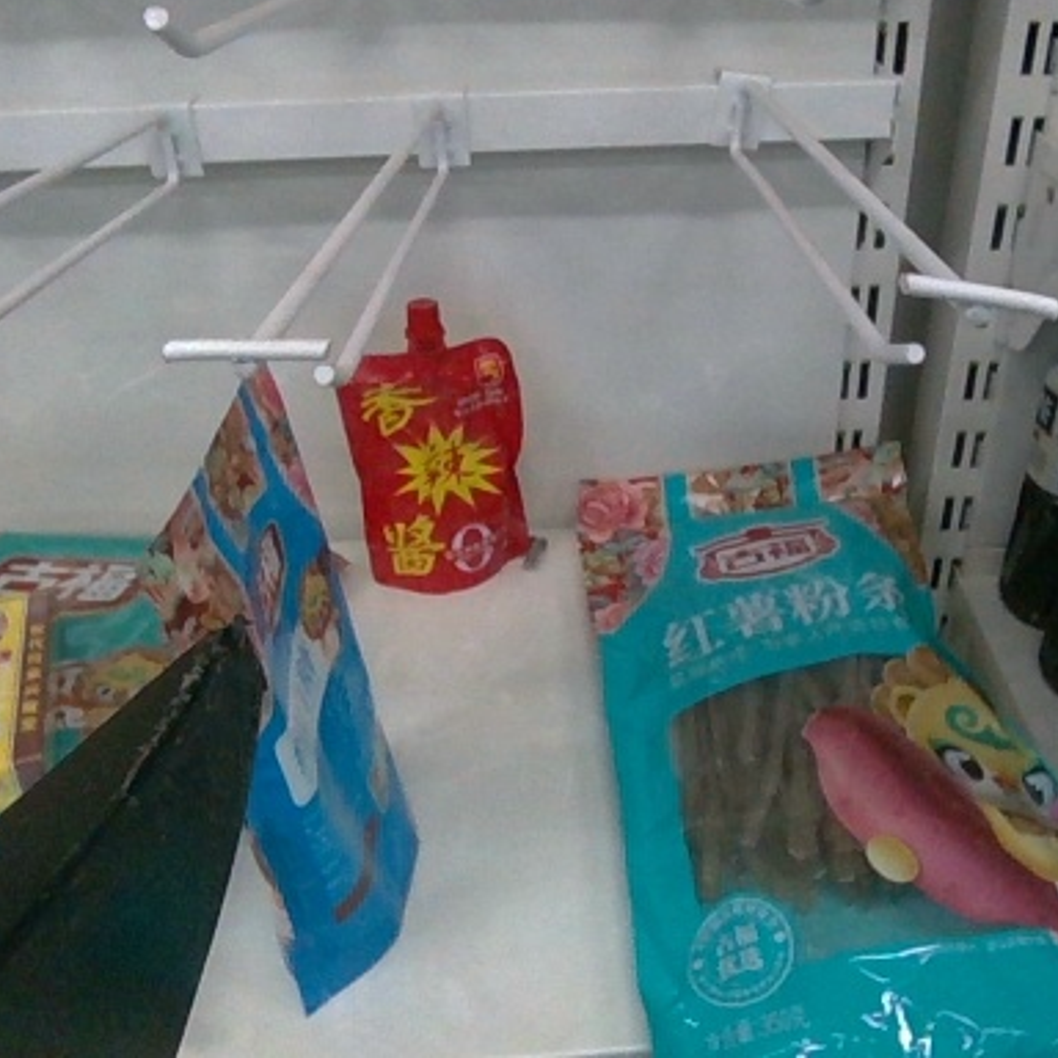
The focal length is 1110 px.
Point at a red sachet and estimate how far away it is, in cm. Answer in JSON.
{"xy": [433, 483], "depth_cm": 61.4}
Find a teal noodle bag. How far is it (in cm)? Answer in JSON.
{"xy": [861, 759], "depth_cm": 46.3}
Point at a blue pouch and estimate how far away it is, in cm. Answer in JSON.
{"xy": [312, 701], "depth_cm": 40.8}
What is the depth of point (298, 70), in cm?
53.8
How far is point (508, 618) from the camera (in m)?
0.62
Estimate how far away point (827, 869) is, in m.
0.43
